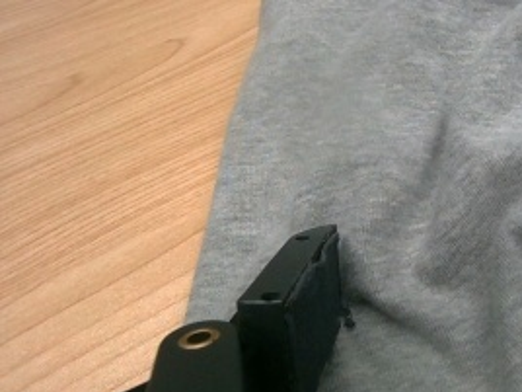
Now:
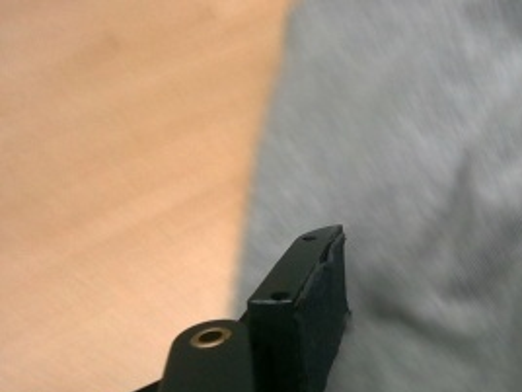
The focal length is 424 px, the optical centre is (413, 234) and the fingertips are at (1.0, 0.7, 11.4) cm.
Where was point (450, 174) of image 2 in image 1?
[424, 152]
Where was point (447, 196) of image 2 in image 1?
[419, 175]
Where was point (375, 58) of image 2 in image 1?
[343, 37]
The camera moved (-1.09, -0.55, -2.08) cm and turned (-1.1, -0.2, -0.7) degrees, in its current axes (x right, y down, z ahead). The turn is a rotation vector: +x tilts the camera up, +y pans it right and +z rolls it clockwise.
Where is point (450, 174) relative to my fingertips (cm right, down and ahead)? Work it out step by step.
Match in image 1: (424, 152)
Lens distortion: small
Corrected for the turn = (424, 152) rotated by (1.1, 0.2, 0.7) degrees = (427, 144)
Parallax in y = 144 - 174 = -30 px
Pixels from centre = 144 - 234 = -90 px
Depth = (focal length * move down - pixels from centre * move ahead) / parallax = (424 * (-0.55) - (-90) * (-2.08)) / (-30) = (-233.2 - 187.2) / (-30) = -420.4 / (-30) = 14.0 cm
Right of the camera = (x - centre x) * depth / focal length = (450 - 413) * 14.0 / 424 = 1.2 cm
Down from the camera = (y - centre y) * depth / focal length = (174 - 234) * 14.0 / 424 = -2.0 cm
From the fingertips = (right, down, depth) - fingertips = (1.2, -2.0, 14.0) - (1.0, 0.7, 11.4) = (0.2, -2.7, 2.6) cm
Would closing now pinch that exact spot? no
